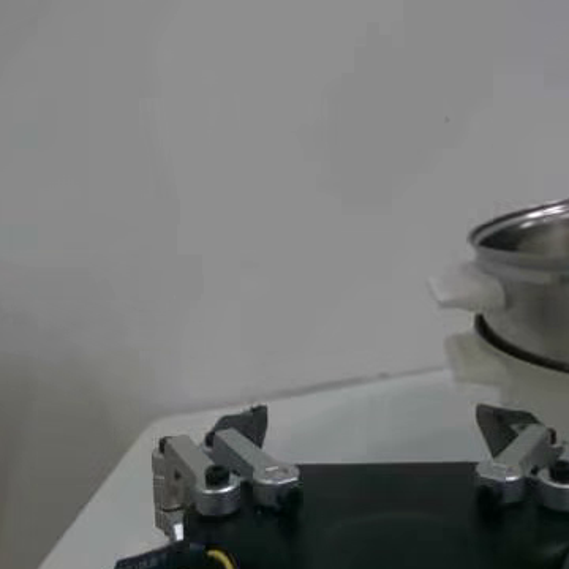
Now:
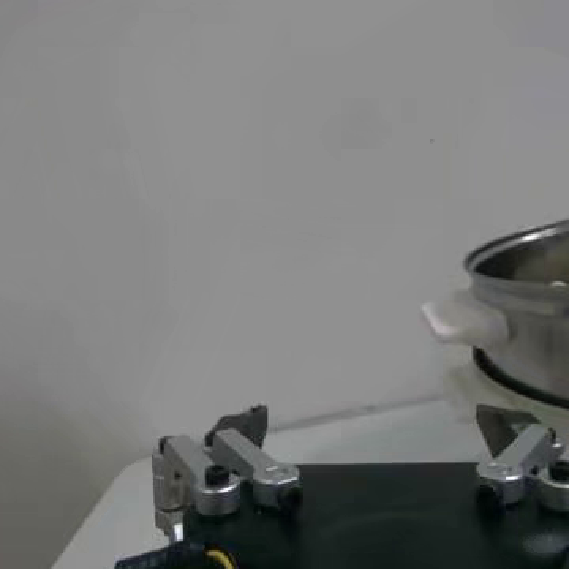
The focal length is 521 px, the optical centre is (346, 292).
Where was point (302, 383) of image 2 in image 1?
[316, 350]
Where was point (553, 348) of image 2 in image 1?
[548, 314]
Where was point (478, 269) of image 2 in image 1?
[482, 243]
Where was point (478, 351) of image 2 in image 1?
[479, 318]
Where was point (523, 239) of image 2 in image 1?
[528, 216]
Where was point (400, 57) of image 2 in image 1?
[418, 34]
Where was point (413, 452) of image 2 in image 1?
[419, 417]
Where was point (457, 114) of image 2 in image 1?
[473, 92]
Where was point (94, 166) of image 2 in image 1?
[121, 137]
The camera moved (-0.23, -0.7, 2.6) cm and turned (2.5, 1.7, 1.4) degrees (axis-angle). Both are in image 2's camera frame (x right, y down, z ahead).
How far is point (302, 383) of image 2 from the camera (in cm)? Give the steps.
Same point in image 1: (316, 350)
Lens distortion: small
Corrected for the turn = (316, 350) rotated by (-2.5, -1.7, -1.4) degrees = (302, 374)
Disparity in y = 374 - 383 = -9 px, too small to triangulate
Depth by eye ≈ 67.0 cm
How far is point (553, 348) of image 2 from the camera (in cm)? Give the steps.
Same point in image 1: (548, 314)
Lens distortion: small
Corrected for the turn = (548, 314) rotated by (-2.5, -1.7, -1.4) degrees = (532, 332)
Disparity in x = 532 - 553 = -21 px
Pixels from centre = 532 - 346 = 186 px
Depth = (focal length · move right - pixels from centre · move ahead) / disparity = (521 · (-0.23) - 186 · 2.6) / (-21) = (-119.83 - 483.6) / (-21) = -603.43 / (-21) = 28.7 cm
